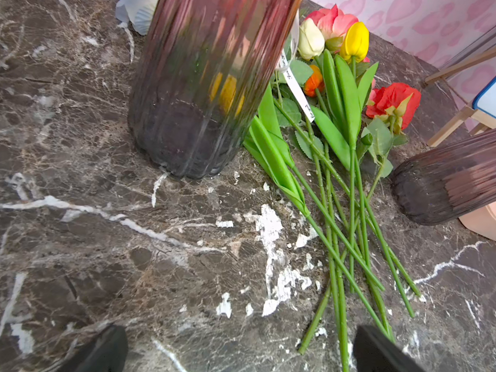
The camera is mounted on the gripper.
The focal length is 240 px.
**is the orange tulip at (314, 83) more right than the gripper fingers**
Yes.

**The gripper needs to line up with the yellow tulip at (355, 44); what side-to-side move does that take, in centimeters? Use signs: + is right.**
15.5

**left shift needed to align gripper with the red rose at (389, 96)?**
No.

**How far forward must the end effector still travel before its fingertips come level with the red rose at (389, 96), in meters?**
0.360

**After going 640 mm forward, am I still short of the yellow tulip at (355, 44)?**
No.

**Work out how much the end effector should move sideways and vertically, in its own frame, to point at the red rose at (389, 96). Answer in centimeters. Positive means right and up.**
24.3, 4.9

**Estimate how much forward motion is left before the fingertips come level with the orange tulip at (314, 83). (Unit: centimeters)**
30.2

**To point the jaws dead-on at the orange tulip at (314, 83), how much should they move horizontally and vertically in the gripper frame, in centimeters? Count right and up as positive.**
10.2, 7.0

